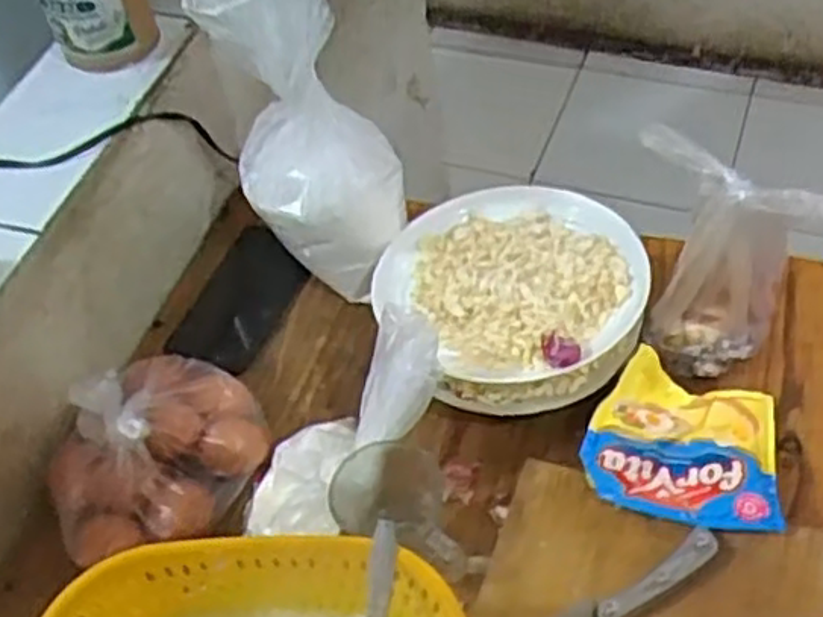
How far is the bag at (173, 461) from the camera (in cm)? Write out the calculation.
Endpoints: (48, 484), (266, 423)
Real size ≈ 16.0 cm
Size in pixels = √((266 − 48)² + (484 − 423)²) = 226 px
Focal length ≈ 950 px
Distance from the camera = focal length × real size ÷ size in pixels = 950 × 16.0 ÷ 226 = 67.3 cm
